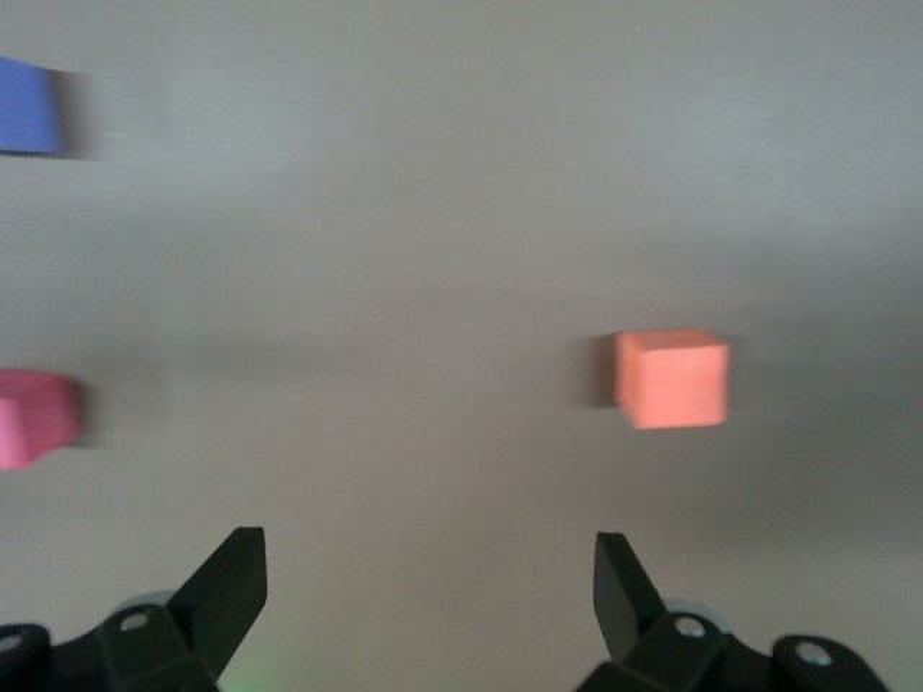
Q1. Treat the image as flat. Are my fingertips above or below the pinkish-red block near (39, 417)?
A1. Below

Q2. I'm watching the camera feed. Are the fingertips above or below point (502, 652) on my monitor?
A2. Above

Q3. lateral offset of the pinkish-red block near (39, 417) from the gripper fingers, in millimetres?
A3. Left: 333 millimetres

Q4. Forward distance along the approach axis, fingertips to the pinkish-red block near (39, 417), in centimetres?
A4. 28 centimetres

